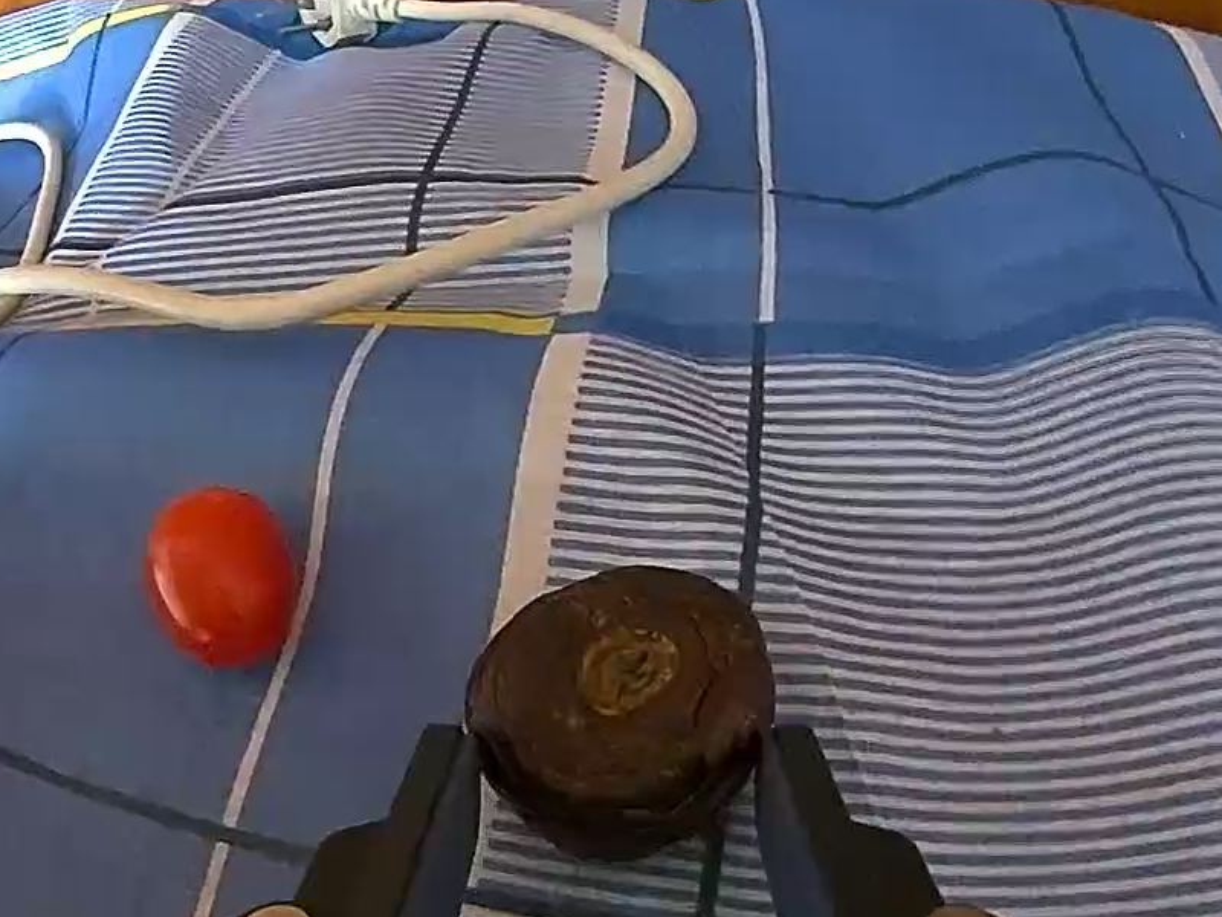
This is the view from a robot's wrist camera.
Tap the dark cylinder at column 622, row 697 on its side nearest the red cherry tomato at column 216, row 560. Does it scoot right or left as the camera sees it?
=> right
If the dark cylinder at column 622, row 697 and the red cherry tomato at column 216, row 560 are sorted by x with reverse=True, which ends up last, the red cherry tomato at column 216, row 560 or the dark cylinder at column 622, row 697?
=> the red cherry tomato
